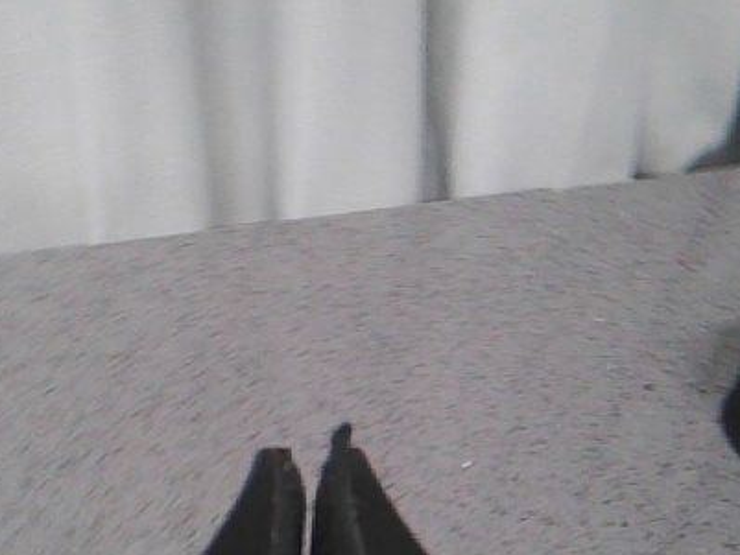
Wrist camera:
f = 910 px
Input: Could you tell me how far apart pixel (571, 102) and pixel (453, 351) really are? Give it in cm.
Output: 18.7 centimetres
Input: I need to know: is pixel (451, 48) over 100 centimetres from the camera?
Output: no
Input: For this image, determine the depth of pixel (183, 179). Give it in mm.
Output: 487 millimetres
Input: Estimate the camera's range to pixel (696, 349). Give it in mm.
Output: 473 millimetres
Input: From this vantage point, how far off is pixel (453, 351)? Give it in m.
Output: 0.454 metres
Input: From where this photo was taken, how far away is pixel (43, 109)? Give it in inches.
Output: 18.0 inches
